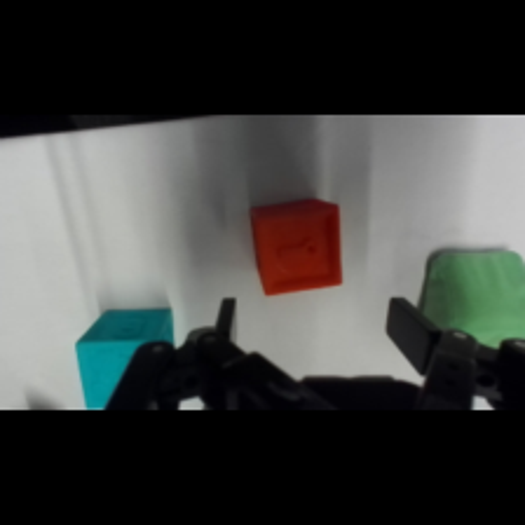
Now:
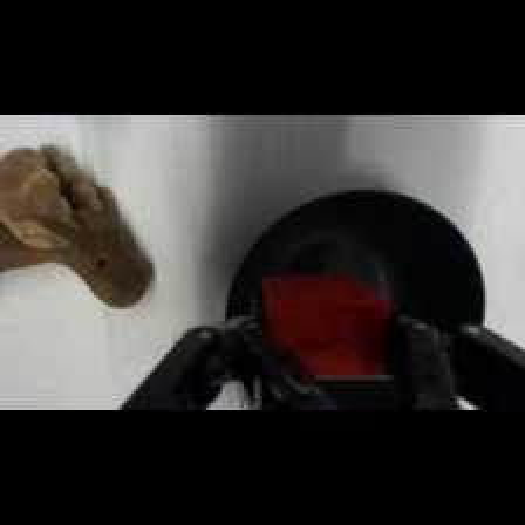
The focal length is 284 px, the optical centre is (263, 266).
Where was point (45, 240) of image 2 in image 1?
out of view
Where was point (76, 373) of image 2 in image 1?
out of view
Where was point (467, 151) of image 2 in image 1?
hidden
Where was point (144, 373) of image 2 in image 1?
out of view
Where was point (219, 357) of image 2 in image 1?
on the gripper
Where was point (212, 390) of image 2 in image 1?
on the gripper
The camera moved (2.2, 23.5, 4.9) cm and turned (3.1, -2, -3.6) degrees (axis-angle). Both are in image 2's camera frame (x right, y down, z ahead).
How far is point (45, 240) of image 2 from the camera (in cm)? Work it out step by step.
Match in image 1: out of view, so can't triangulate
Depth ≈ 17.3 cm
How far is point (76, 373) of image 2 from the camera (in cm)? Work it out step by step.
Match in image 1: out of view, so can't triangulate
Depth ≈ 26.1 cm
